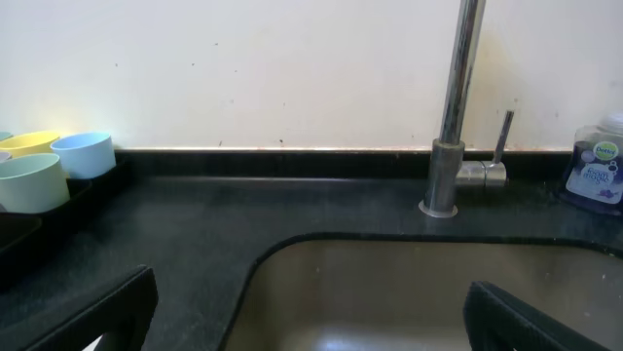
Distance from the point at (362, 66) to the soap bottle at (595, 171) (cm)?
32.8
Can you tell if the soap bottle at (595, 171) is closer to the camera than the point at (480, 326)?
No
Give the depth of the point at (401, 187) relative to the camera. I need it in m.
0.469
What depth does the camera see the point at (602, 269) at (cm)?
34.1
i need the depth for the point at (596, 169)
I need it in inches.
15.8
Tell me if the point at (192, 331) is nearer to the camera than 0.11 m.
No
